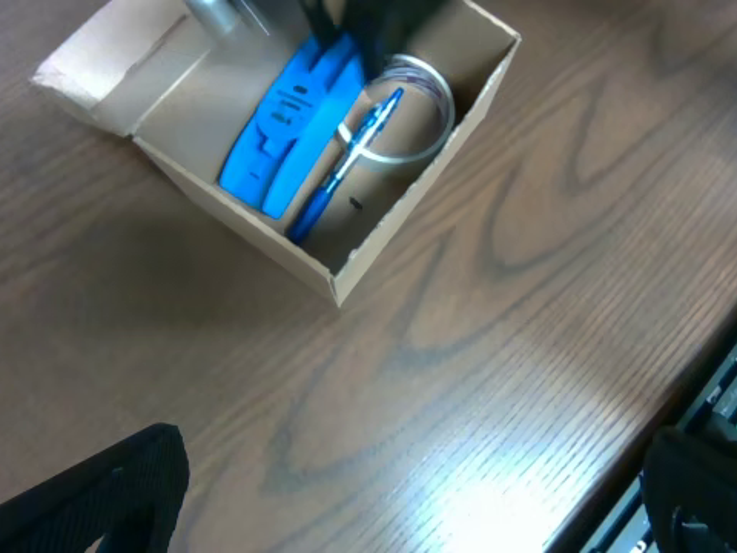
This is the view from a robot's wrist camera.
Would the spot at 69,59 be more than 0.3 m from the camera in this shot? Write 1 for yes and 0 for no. 1
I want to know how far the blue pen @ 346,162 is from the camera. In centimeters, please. 36.1
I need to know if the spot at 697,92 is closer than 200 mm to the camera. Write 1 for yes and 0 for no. 0
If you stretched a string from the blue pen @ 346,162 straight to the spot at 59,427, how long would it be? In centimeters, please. 26.2
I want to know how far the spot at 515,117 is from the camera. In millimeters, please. 394
